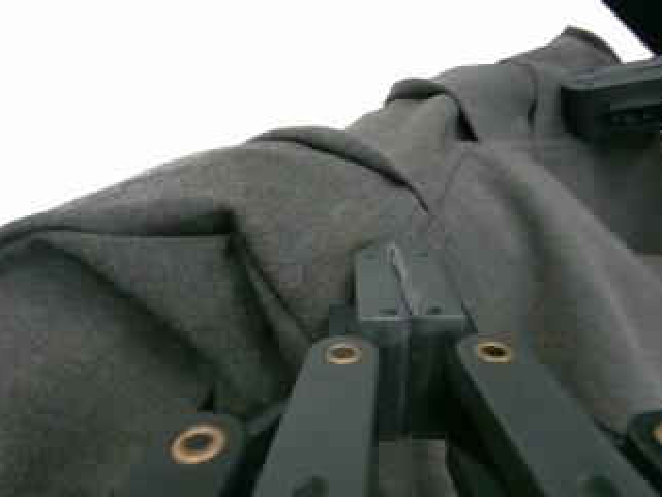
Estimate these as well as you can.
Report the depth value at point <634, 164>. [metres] about 0.207 metres
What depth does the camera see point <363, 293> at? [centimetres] about 8.9 centimetres
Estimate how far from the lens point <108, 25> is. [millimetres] about 221 millimetres
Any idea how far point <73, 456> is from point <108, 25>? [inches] about 8.0 inches
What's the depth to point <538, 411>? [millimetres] about 56 millimetres
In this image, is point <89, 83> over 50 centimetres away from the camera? no
